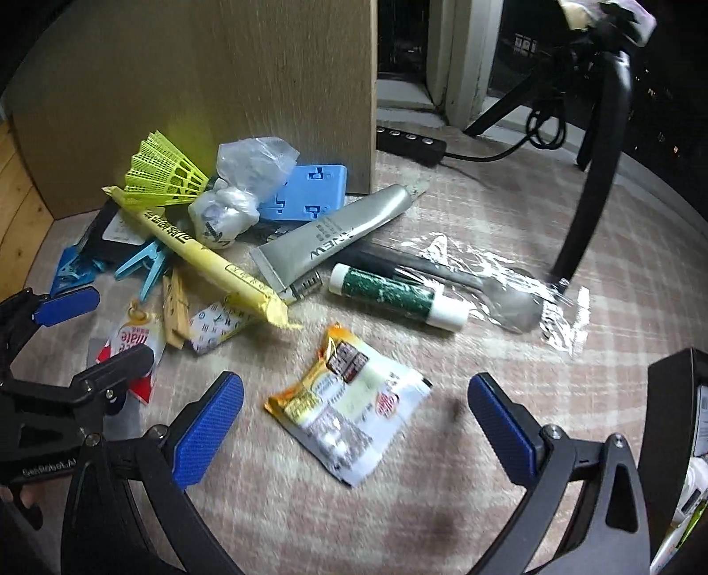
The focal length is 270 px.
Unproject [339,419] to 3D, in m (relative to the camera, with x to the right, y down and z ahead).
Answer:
(-0.007, 0.054, 0.112)

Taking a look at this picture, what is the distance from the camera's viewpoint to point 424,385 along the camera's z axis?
117mm

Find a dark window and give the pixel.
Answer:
(402, 35)

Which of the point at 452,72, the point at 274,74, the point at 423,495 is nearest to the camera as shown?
the point at 423,495

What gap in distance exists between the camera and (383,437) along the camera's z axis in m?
0.109

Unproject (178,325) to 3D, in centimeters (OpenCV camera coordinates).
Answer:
(-9.3, 1.5, 12.1)

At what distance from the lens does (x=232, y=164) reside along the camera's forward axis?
13.6 cm

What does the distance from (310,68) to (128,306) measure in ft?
0.645

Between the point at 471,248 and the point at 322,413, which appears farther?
the point at 471,248

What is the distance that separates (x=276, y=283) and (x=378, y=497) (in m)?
0.113

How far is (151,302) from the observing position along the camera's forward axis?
145mm

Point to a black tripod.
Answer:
(593,176)

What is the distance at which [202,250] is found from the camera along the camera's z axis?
0.125 m

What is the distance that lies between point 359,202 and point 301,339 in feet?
0.284

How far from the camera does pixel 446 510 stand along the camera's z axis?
9.1 centimetres

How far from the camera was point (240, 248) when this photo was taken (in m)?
0.160

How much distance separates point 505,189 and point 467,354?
13.4 centimetres

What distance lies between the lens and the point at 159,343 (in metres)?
0.129

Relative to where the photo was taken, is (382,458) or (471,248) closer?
(382,458)
